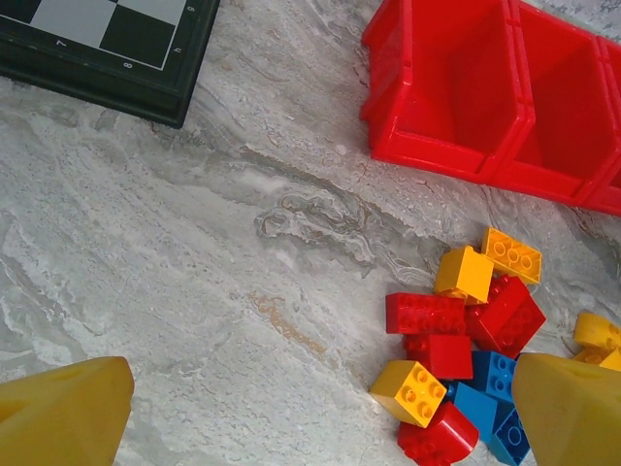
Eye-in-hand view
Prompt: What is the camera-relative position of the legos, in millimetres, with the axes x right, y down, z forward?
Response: (111, 84, 295)

